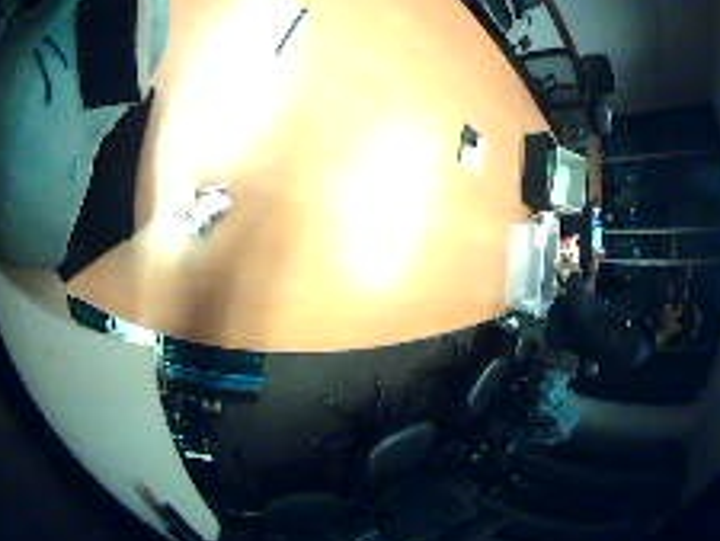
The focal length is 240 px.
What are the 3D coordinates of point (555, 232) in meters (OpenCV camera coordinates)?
(0.995, -0.115, 1.006)

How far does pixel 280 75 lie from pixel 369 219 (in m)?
0.400

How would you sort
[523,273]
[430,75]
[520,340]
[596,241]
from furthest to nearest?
[520,340], [596,241], [523,273], [430,75]

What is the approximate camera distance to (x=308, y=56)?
0.398 metres

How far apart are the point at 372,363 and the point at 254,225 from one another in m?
1.576

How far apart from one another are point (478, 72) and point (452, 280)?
87.4 cm

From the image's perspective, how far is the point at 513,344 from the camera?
2.079m

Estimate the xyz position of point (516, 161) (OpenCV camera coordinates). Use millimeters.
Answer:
(797, -497, 969)

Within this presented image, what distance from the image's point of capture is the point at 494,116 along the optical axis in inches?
31.44

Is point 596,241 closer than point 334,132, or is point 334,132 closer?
point 334,132

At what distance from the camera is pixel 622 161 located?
2228mm

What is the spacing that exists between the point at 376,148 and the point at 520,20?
8.953 feet

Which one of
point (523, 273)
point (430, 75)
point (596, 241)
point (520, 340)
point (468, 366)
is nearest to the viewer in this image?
point (430, 75)

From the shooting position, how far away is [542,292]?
112.1 cm

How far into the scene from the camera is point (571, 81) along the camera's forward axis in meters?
1.708

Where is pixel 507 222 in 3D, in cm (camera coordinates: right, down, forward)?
(68.6, -18.2, 99.7)

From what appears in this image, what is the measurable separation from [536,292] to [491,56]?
116.6 centimetres

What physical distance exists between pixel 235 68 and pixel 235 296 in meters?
0.457

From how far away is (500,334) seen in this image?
2.540 meters

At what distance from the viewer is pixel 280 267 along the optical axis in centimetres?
52.5

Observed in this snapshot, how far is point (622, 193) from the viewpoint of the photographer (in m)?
2.600

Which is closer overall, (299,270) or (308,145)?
(308,145)

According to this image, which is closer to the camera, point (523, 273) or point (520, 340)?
point (523, 273)
